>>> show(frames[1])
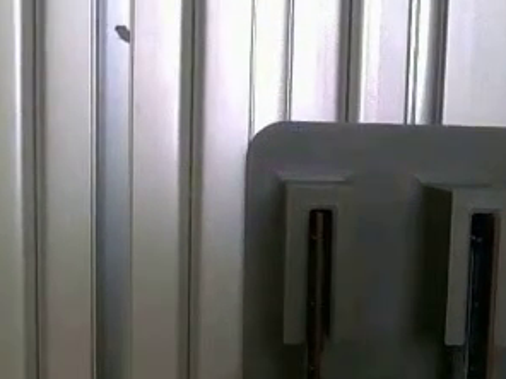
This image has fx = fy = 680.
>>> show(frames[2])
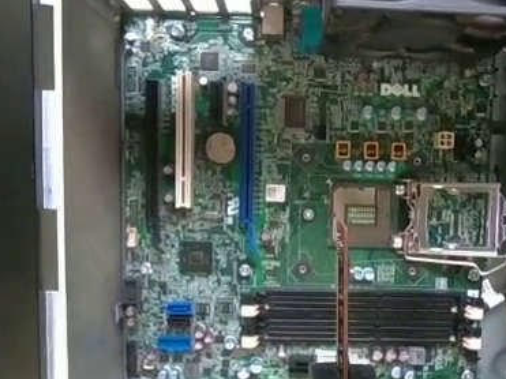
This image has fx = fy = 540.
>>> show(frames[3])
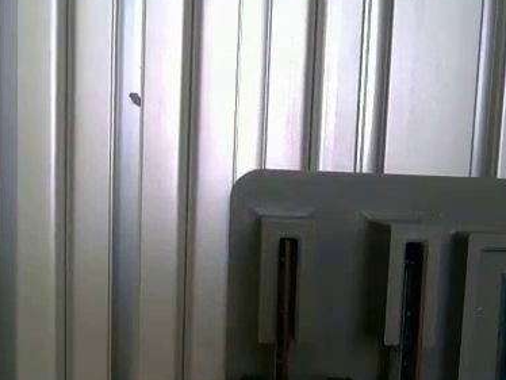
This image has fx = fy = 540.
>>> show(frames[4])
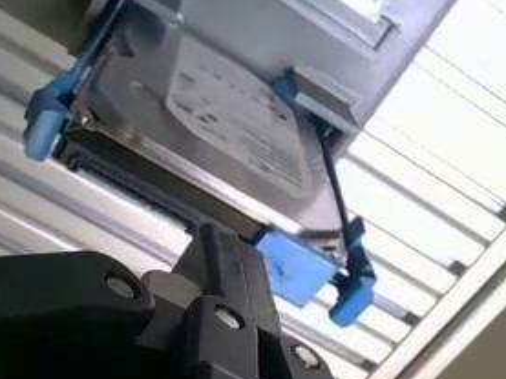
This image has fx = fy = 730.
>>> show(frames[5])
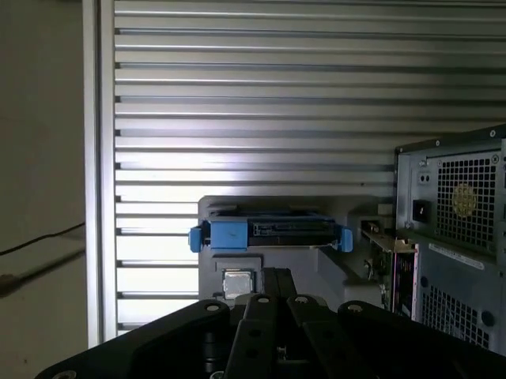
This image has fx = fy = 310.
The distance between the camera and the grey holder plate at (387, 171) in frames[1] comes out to 165 millimeters.
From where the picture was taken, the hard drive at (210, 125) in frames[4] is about 253 millimeters away.
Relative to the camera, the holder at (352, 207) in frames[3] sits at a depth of 169 millimeters.
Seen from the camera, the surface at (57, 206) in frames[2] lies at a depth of 216 millimeters.
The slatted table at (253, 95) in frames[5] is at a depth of 372 millimeters.
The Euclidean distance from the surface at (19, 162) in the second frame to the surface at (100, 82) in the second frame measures 131 millimeters.
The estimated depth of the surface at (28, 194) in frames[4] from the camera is 378 millimeters.
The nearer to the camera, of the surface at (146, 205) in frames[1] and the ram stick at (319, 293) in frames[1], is the ram stick at (319, 293) in frames[1].
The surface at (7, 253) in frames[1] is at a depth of 178 millimeters.
